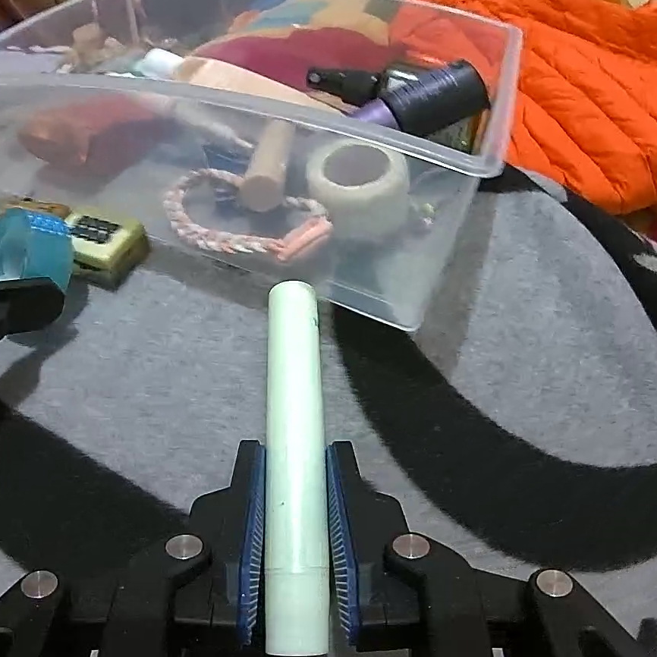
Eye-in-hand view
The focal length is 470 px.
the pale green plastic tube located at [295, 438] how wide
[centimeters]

About 1.5 centimeters.

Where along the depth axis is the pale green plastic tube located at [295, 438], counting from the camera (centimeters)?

About 11.7 centimeters.

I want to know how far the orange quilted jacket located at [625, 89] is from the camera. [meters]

About 0.306 meters.

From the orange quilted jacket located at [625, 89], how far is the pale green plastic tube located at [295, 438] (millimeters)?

About 450 millimeters.

